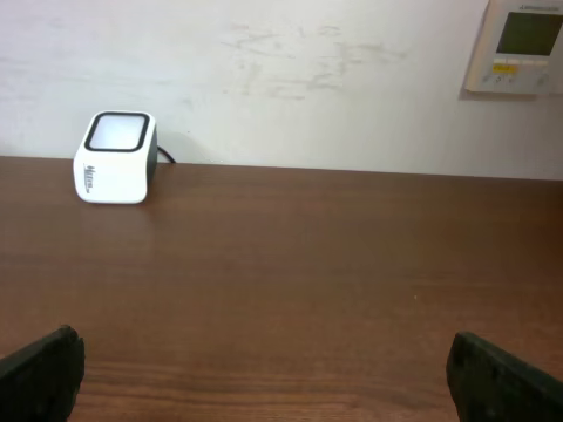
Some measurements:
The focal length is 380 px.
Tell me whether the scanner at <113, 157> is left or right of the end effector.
left
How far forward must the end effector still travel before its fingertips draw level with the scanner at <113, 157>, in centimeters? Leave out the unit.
38.5
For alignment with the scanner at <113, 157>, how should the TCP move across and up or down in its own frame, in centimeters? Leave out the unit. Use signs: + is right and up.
(-19.1, -6.7)
